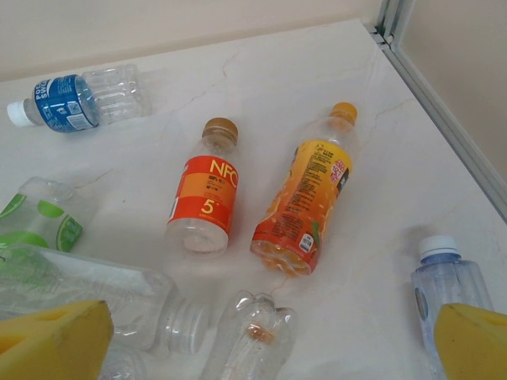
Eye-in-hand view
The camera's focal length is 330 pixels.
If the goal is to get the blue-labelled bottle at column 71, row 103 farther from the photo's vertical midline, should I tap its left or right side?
right
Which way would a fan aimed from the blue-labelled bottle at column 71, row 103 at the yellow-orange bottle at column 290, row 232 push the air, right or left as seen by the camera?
right
